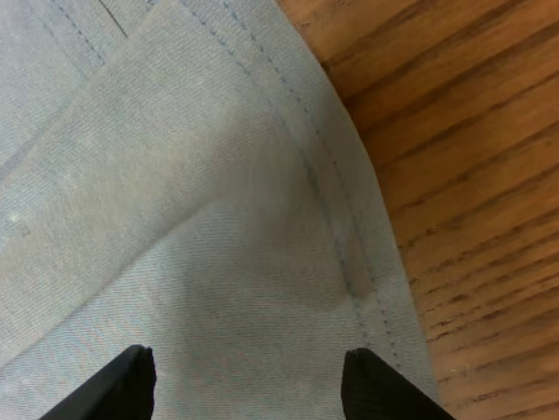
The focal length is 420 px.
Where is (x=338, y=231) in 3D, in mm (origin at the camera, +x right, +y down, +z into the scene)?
(16, 6, 116)

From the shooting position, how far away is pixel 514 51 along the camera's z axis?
0.10m

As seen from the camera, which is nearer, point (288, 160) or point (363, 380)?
point (363, 380)

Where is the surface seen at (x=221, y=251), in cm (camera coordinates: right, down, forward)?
(-1.6, 1.2, 11.7)

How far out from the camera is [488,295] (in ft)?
0.39

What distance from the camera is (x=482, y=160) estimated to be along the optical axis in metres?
0.11

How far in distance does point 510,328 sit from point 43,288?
0.452ft

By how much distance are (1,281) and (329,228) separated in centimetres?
10.3

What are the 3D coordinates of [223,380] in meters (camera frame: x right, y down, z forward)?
(-0.017, 0.053, 0.129)

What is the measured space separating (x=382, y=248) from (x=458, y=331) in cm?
3.3

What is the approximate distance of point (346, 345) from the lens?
0.408 ft

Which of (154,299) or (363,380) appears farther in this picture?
(154,299)

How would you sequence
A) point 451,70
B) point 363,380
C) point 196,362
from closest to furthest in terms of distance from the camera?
point 363,380
point 451,70
point 196,362

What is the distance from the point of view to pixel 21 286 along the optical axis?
0.12 meters

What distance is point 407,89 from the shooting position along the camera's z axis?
4.13 inches

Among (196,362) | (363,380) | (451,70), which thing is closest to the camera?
(363,380)

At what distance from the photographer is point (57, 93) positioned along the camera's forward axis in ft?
0.36

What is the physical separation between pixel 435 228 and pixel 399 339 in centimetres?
3.4

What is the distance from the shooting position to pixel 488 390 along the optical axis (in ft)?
0.41

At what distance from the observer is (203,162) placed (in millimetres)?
110

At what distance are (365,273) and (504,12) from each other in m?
0.07
